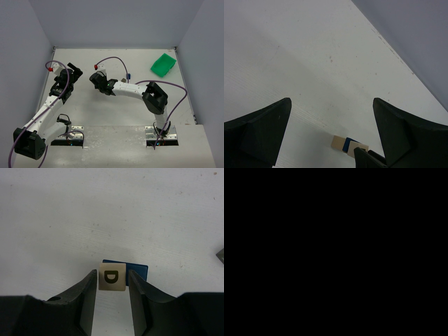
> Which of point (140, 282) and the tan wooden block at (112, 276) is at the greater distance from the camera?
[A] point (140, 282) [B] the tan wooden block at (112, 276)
B
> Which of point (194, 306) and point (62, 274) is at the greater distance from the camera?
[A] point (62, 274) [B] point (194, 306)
A
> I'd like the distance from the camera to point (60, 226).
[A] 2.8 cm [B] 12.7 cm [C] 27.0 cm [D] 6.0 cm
C
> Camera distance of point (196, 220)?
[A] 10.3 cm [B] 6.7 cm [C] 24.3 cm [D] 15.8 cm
C
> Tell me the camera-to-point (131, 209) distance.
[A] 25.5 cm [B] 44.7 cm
A
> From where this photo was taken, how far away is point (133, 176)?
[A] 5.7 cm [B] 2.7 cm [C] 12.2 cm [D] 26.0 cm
D
